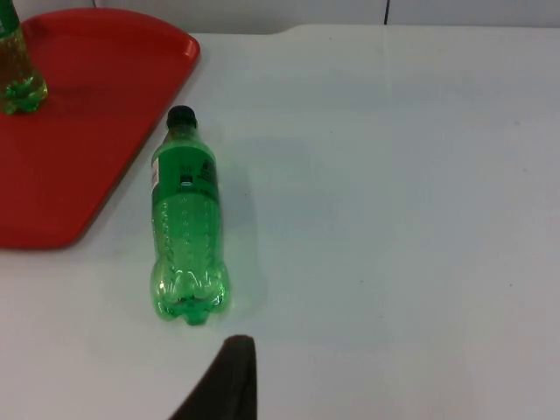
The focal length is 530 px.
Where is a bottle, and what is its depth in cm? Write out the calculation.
Position in the image: (189, 273)
Opposite edges: (152, 215), (220, 215)
Size in the image = 220 − 152 = 68 px
Physical size ≈ 5.7 cm
Depth = focal length × physical size ÷ size in the image = 530 × 5.7 ÷ 68 = 44.4 cm
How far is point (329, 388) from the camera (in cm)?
40.0
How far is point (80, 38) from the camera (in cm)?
71.0
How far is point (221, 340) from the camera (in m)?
0.427
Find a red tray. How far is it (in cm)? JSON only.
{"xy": [114, 66], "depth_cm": 66.9}
